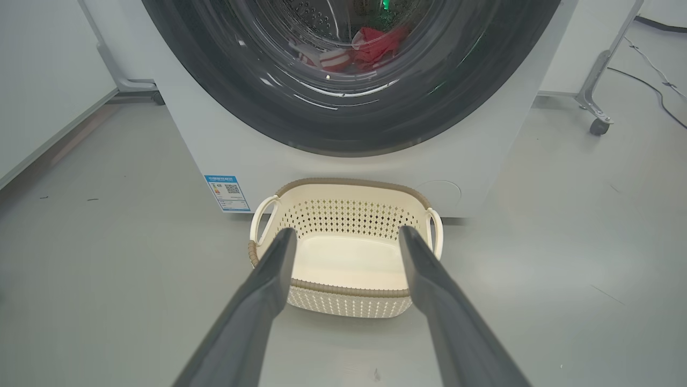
(1) The point at <80, 161> and the point at <349, 252>: which of them is farther from the lens?
Solution: point at <80, 161>
(2) I want to know how far the point at <424, 363> is from the camera. (Unit: cm)
Solution: 38.8
(3) If you measured straight from the point at <424, 363> to the point at <342, 151> with a ruler, what would you get (cm)?
Solution: 33.8
(4) Measure how far the point at <96, 61> and the point at <71, 140> are from each other. (Unit: cm)
Solution: 29.4
(5) Please determine how far apart the point at <80, 161> and the point at <349, 252> are. (Unit: cm)
Solution: 92.9
(6) Range to the point at <71, 140> (cm)?
Solution: 89.1
(7) The point at <460, 214> vs the point at <342, 151>: is the first one nearer the camera?
Solution: nope
(8) Say the depth of the point at <96, 61>. (Unit: cm)
Solution: 87.9
